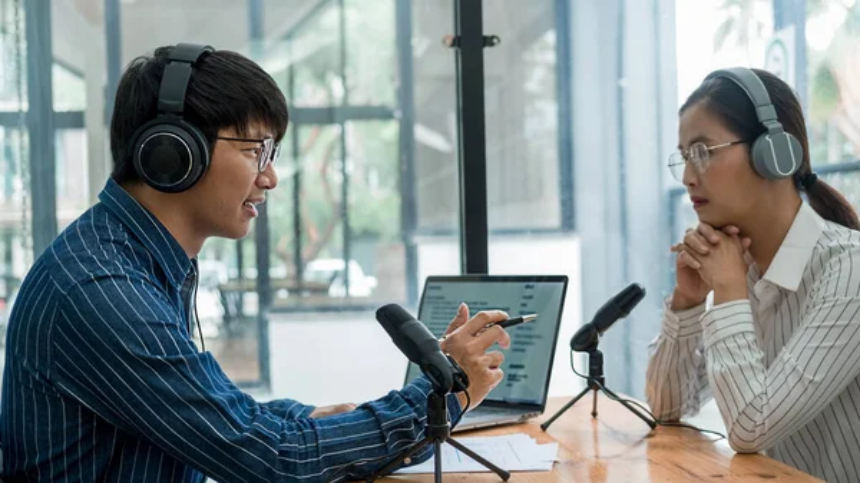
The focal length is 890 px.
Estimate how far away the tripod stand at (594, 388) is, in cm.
176.7
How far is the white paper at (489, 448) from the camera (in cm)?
146.7
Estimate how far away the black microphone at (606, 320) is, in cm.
176.7
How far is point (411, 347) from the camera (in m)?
1.15
